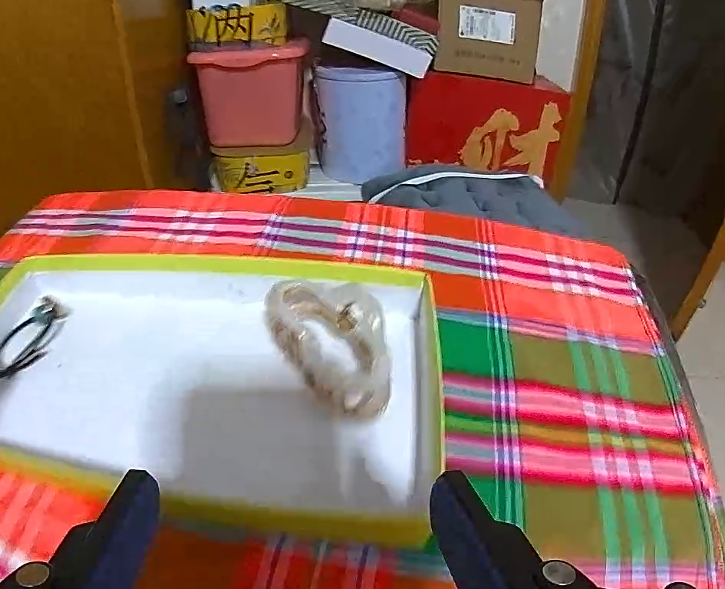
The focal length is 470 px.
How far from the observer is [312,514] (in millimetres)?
159

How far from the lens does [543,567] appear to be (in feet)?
0.238

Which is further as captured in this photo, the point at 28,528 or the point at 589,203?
the point at 589,203

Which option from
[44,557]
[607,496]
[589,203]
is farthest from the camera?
[589,203]

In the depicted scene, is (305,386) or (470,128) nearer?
(305,386)

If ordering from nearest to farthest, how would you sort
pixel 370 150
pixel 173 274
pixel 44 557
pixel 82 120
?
1. pixel 44 557
2. pixel 173 274
3. pixel 82 120
4. pixel 370 150

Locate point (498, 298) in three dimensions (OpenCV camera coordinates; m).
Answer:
(0.094, 0.001, 0.318)

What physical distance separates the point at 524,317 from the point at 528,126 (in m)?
0.917

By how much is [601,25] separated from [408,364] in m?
1.257

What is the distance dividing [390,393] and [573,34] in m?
1.239

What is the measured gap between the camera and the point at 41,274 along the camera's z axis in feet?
0.926

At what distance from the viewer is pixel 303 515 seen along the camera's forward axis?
0.525 ft

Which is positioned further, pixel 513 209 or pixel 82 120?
pixel 513 209

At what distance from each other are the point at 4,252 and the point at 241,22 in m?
0.653

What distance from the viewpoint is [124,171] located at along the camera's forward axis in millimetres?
675

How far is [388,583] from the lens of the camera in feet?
0.554

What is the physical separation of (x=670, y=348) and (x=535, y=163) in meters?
0.929

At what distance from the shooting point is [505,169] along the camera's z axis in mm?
1131

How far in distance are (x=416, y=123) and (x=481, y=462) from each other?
93.4 centimetres

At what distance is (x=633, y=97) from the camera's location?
1.397m

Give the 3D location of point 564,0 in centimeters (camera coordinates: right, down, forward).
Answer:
(55.0, -77.6, 97.5)

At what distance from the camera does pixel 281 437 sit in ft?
0.722

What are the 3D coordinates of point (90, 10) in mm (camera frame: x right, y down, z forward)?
(-354, -421, 496)
